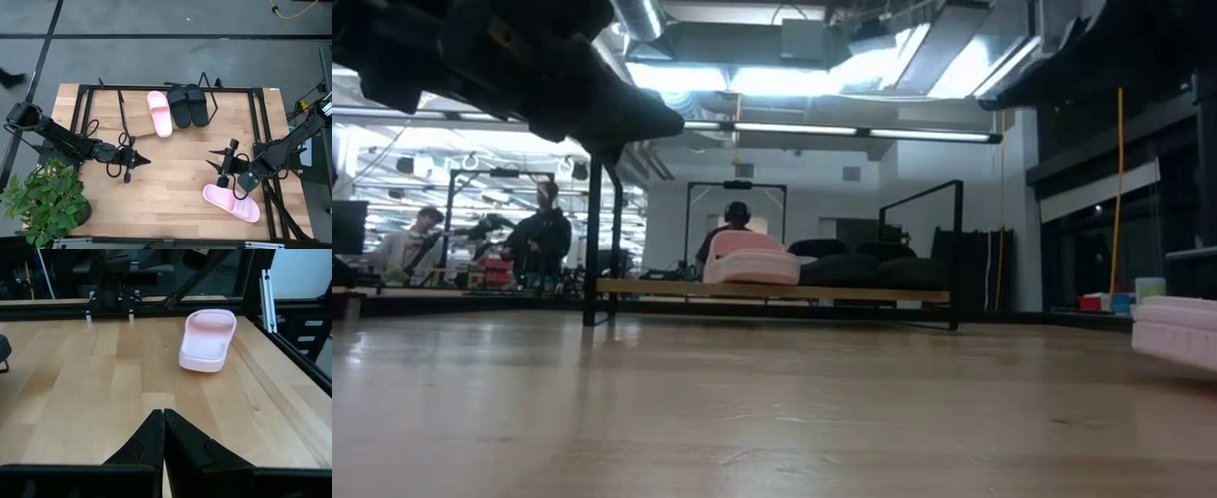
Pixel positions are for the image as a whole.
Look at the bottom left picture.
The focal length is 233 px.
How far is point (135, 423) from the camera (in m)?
0.305
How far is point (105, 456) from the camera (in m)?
0.264
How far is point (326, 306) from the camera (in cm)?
58.9
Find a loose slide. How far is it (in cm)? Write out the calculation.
Position in the image: (206, 340)
Endpoints: (183, 334), (230, 344)
Span in the image = √((230 - 183)² + (344 - 334)²) = 48 px
Physical span ≈ 8.7 cm
Distance from the camera = focal length · physical span / span in the image = 233 · 8.7 / 48 = 42.2 cm
